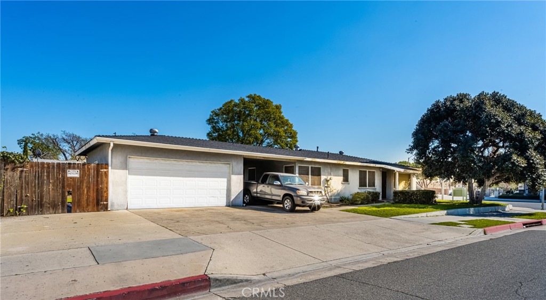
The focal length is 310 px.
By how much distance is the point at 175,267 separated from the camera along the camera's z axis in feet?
18.0

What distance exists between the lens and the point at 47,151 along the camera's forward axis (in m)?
38.8

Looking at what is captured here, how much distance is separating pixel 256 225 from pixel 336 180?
11.8 metres

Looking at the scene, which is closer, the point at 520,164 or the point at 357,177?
the point at 520,164

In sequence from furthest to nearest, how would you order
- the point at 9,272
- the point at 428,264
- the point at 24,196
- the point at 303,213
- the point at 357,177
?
the point at 357,177 > the point at 303,213 > the point at 24,196 > the point at 428,264 > the point at 9,272

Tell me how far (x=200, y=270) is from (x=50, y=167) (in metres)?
8.82

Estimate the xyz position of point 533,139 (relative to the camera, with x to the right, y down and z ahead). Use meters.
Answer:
(15.13, -0.62, 18.19)

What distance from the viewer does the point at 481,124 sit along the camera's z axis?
1941 cm

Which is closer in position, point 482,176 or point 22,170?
point 22,170

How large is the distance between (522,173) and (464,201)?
27.6 ft

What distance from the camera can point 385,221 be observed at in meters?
12.4

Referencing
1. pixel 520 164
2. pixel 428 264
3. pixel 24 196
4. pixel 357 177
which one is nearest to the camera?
pixel 428 264

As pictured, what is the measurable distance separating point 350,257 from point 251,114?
31.6 m

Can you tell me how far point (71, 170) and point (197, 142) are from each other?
6.07 meters

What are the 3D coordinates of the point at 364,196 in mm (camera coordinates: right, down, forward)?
(5889, 3004, 20047)

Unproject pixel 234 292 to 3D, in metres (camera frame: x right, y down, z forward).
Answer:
(-0.59, 2.22, 4.86)

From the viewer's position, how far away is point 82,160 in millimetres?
28703

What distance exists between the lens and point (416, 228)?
37.4 ft

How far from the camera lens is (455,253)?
25.3 ft

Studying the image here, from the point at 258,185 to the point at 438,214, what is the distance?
359 inches

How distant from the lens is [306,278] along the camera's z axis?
221 inches

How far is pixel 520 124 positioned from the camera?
19.5m
